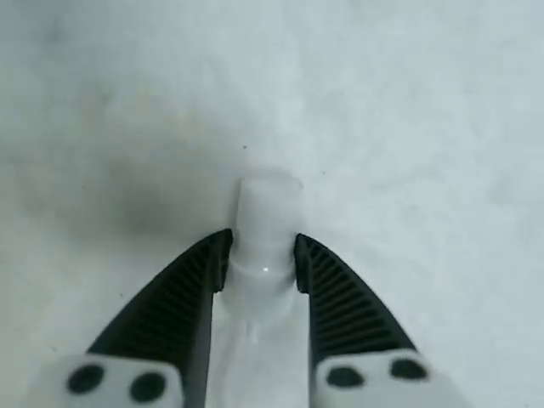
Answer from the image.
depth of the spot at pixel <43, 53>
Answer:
~0.126 metres
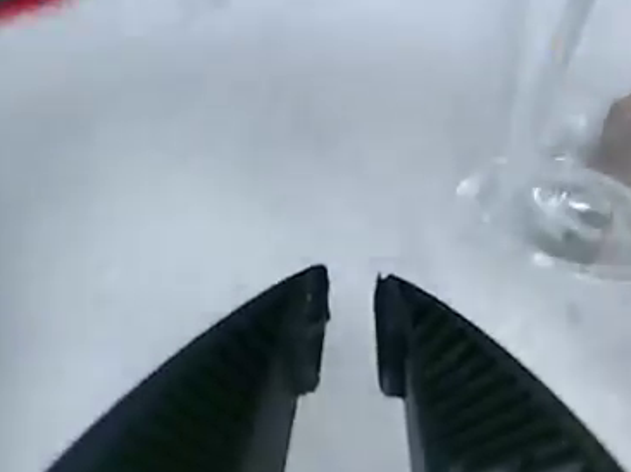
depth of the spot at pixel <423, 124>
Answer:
~0.311 metres
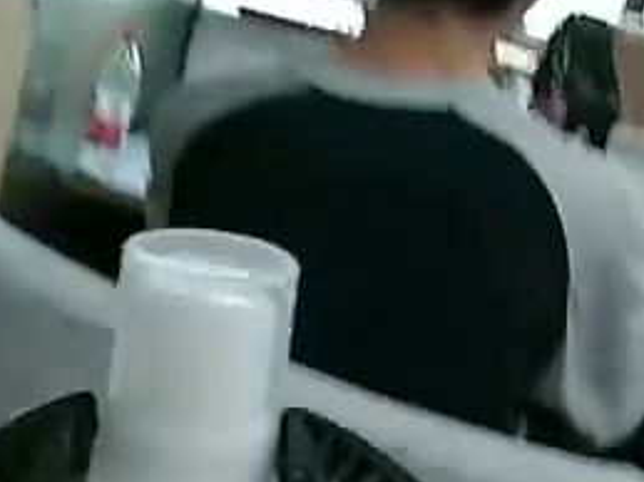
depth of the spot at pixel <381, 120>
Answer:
~0.710 metres
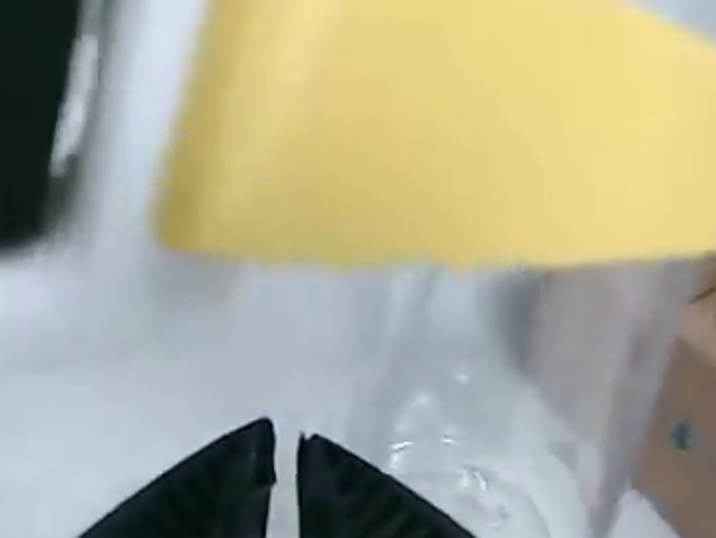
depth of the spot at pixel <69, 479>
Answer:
~0.234 metres
